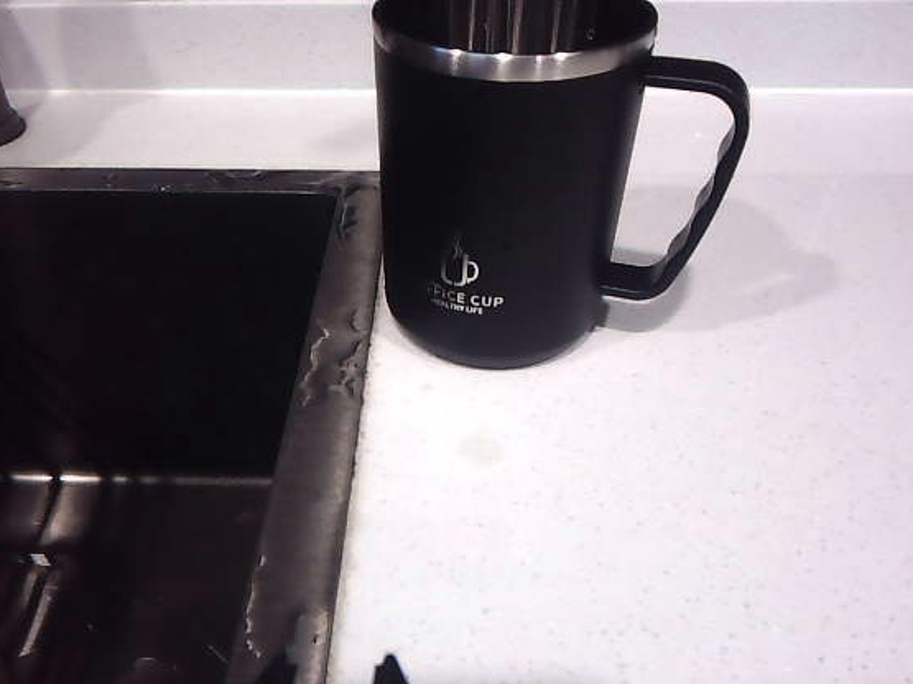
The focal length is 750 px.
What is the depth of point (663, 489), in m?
0.230
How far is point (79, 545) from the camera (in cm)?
46.4
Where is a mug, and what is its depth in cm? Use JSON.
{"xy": [507, 148], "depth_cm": 21.1}
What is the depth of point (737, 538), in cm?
21.6
